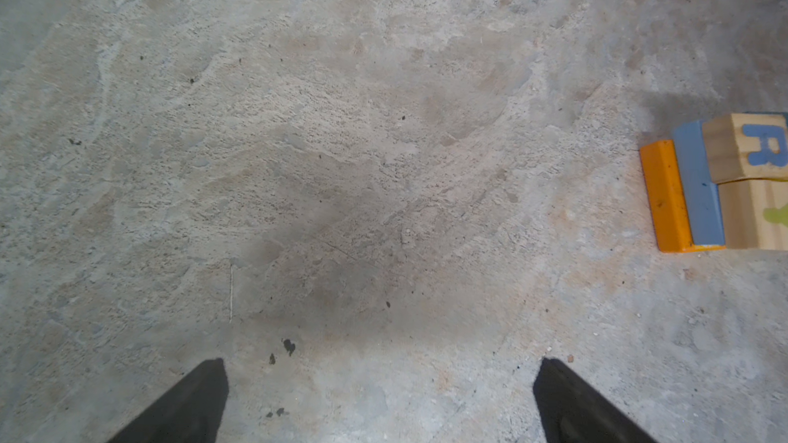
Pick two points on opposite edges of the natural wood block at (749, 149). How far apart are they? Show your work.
True span ≈ 2.9 cm
Endpoints: (747, 114), (751, 178)
Apparent span = √((751 − 747)² + (178 − 114)²) = 64 px
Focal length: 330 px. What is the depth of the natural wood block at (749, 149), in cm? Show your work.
Distance = focal length × true span ÷ apparent span = 330 × 2.9 ÷ 64 = 15.0 cm
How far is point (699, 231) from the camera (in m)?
0.173
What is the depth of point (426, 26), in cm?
19.4
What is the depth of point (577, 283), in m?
0.179
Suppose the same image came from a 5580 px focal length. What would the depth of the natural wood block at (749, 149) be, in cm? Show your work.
Distance = focal length × true span ÷ apparent span = 5580 × 2.9 ÷ 64 = 252.8 cm
